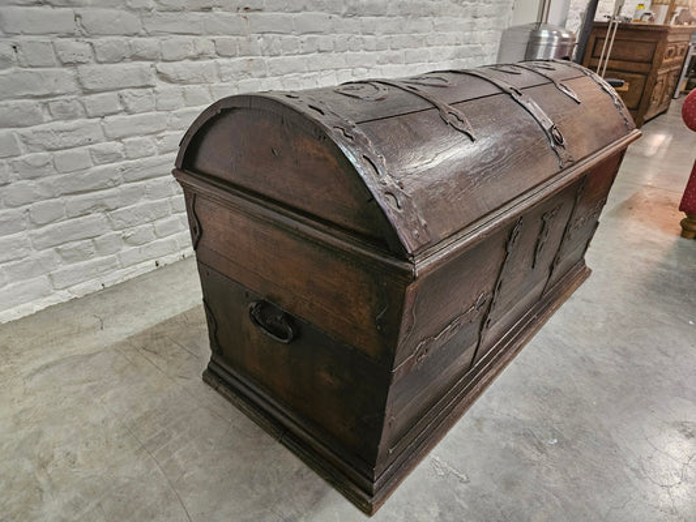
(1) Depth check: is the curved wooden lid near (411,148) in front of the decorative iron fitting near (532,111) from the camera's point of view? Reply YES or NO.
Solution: YES.
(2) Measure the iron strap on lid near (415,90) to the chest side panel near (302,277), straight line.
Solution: 0.59 metres.
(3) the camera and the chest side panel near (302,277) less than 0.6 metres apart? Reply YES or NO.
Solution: NO.
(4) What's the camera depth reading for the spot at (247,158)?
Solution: 1.26 metres.
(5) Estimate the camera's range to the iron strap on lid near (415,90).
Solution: 1.42 metres.
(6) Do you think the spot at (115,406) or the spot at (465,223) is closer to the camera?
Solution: The spot at (465,223).
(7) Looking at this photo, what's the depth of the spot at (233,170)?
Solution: 1.30 metres.
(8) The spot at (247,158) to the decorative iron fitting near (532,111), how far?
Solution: 0.87 metres.
